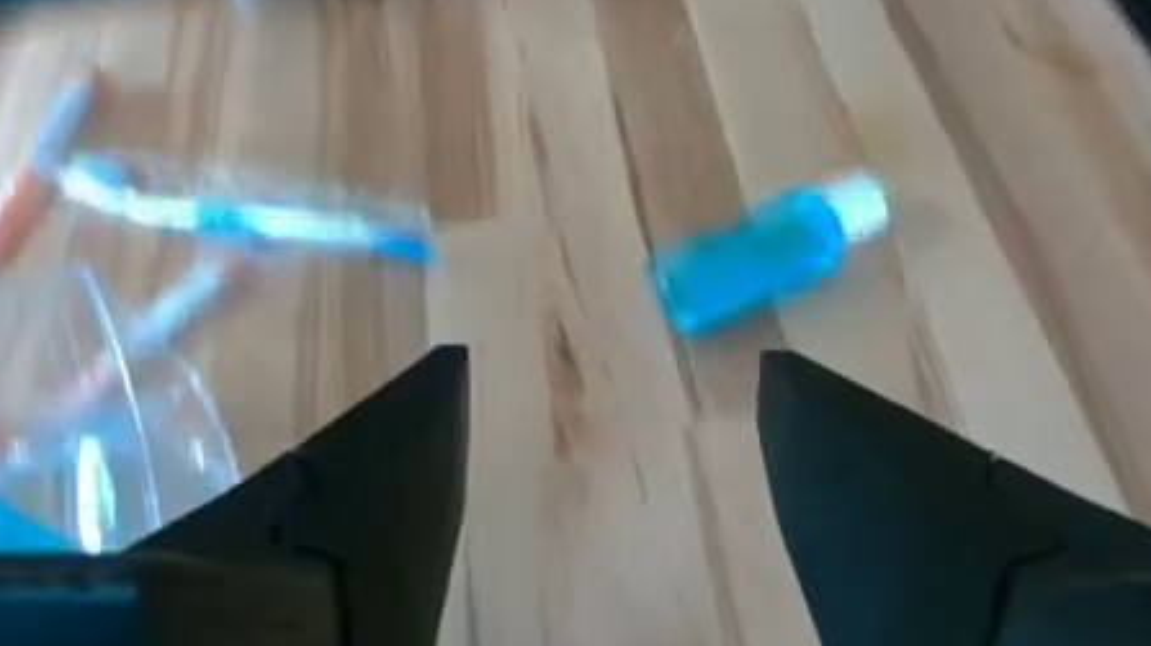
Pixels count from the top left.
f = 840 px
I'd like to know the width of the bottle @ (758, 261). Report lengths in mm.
33
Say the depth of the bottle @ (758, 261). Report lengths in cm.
30.5
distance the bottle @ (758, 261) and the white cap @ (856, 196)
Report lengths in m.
0.045
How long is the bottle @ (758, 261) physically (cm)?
9.1
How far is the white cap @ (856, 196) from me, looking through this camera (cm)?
31.0
